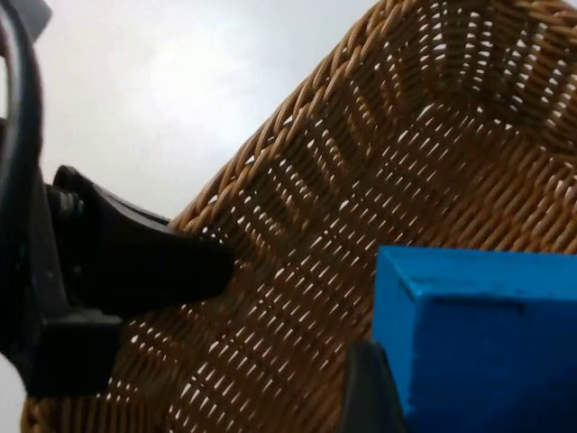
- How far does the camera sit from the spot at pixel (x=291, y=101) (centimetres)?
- ~23.7 centimetres
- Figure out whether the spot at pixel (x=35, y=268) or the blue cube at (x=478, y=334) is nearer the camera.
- the blue cube at (x=478, y=334)
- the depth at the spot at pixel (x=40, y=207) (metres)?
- ~0.162 metres
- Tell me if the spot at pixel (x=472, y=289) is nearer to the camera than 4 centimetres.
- no
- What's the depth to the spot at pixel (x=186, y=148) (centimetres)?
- ~46.1 centimetres
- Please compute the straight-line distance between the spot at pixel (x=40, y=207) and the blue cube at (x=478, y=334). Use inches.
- ~5.0 inches
